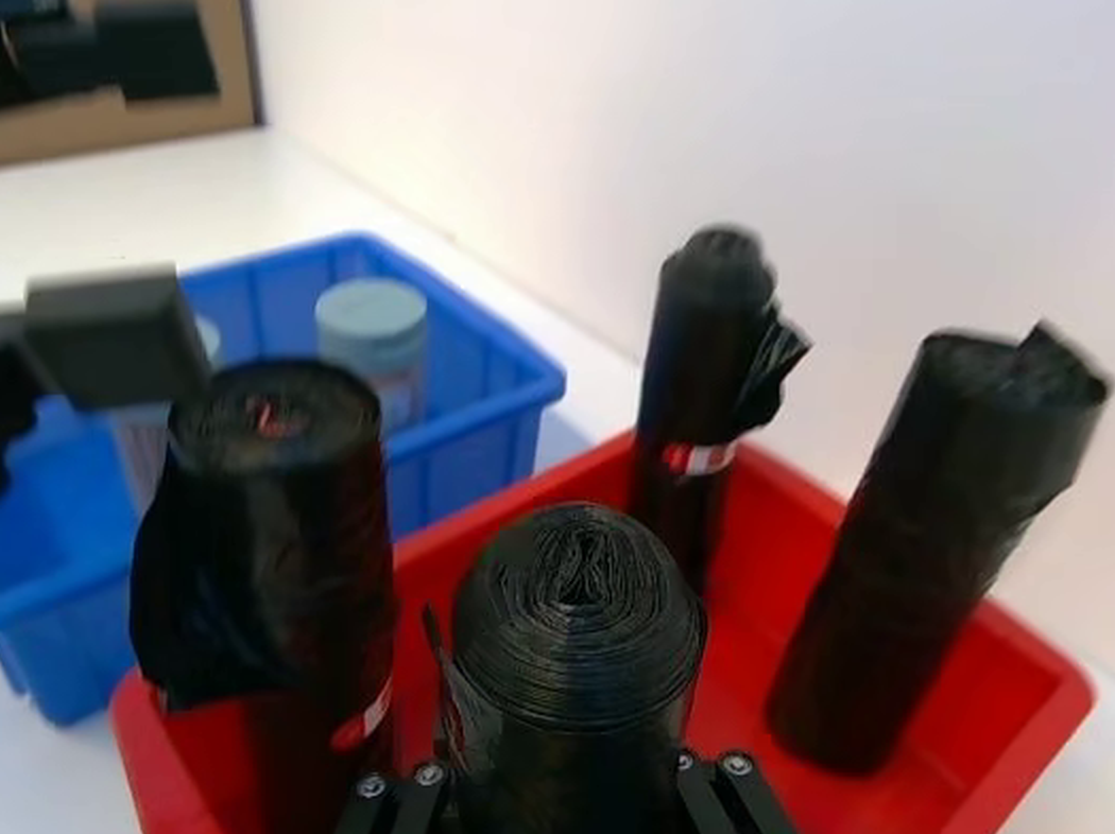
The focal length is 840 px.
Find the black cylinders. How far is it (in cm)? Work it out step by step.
Pixel: (714, 387)
Opposite edges: (642, 396), (772, 419)
Size in pixels = sqrt((772 - 642)^2 + (419 - 396)^2) = 132 px
Physical size: about 4.4 cm
Depth = focal length * physical size / size in pixels = 840 * 4.4 / 132 = 28.0 cm
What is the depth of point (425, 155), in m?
0.595
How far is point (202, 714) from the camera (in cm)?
24.1
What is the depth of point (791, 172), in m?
0.380
